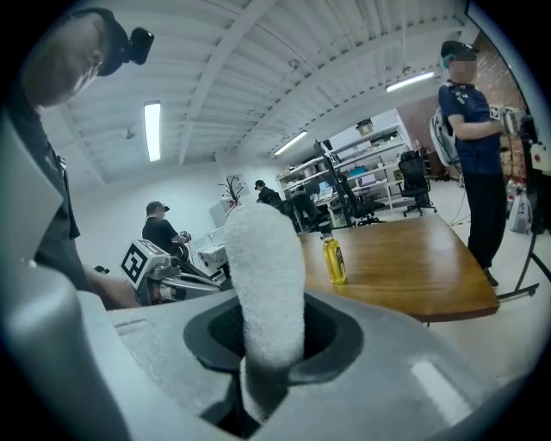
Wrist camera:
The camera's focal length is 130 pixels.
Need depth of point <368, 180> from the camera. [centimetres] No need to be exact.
256 centimetres.

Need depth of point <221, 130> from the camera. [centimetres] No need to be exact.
222 centimetres.

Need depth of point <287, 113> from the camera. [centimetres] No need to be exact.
240 centimetres.

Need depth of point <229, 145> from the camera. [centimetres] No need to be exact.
285 centimetres.

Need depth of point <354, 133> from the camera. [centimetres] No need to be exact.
317 centimetres.

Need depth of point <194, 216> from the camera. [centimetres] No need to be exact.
238 centimetres.

